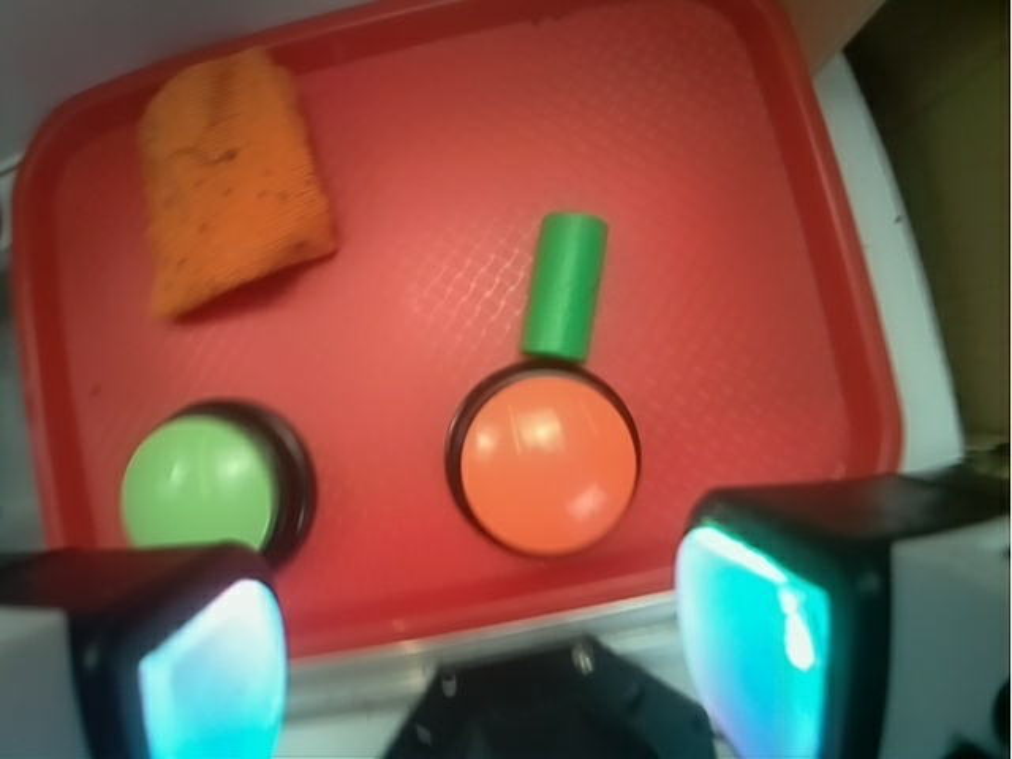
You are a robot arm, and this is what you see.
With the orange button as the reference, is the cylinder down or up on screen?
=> up
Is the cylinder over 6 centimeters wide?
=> no
